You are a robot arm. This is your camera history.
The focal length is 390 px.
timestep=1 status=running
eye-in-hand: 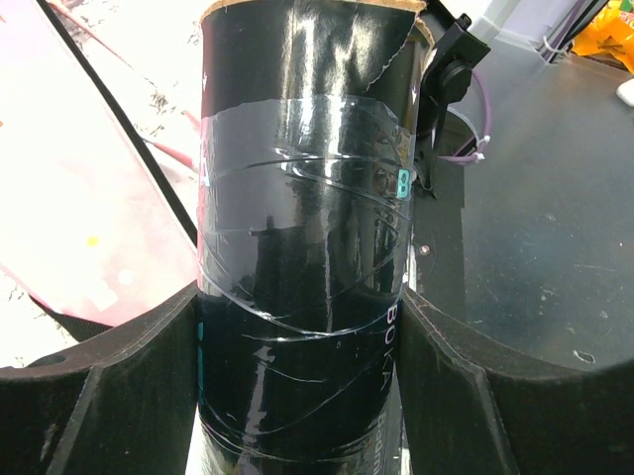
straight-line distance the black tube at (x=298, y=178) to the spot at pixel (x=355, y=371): 5.4 cm
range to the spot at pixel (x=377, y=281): 10.5 cm
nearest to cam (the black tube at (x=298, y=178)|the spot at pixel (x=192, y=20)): the black tube at (x=298, y=178)
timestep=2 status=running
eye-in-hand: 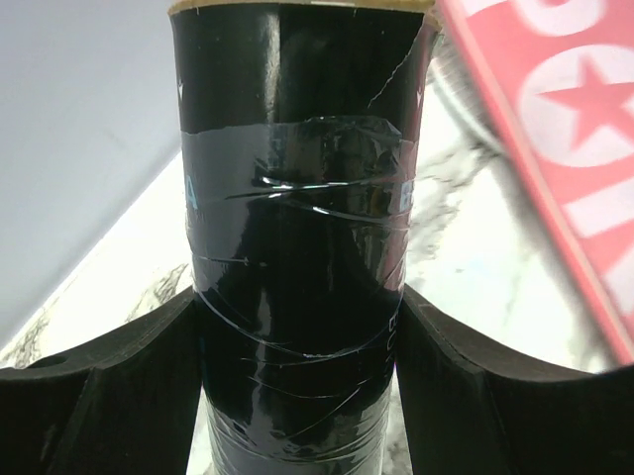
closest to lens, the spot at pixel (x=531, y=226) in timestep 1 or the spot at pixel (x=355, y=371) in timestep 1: the spot at pixel (x=355, y=371) in timestep 1
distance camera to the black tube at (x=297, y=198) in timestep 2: 9.4 cm
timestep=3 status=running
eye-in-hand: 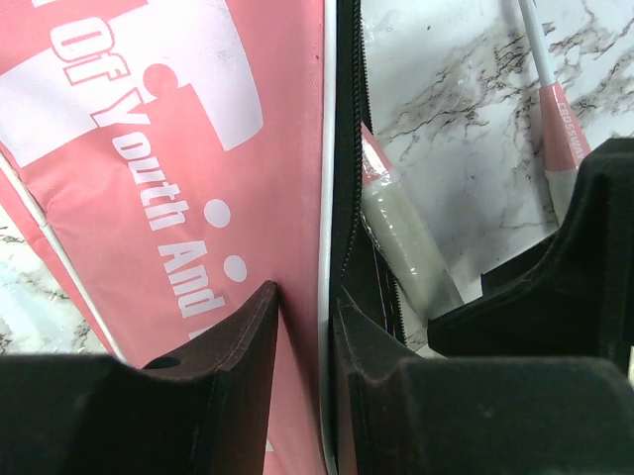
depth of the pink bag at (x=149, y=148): 16.2 cm
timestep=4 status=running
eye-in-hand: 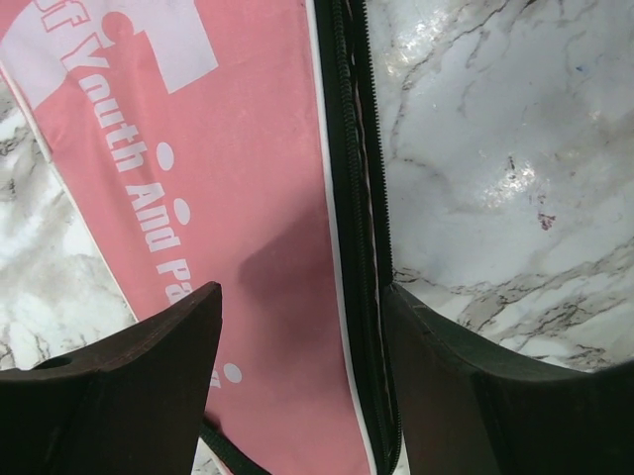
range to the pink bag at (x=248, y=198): 15.7 cm
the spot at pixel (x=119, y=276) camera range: 19.5 cm
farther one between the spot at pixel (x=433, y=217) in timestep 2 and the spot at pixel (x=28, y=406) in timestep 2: the spot at pixel (x=433, y=217) in timestep 2
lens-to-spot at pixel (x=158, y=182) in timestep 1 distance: 33.6 cm
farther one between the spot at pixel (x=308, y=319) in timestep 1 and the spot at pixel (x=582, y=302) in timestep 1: the spot at pixel (x=582, y=302) in timestep 1
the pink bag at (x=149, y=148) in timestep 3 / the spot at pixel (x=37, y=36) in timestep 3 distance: 5.4 cm
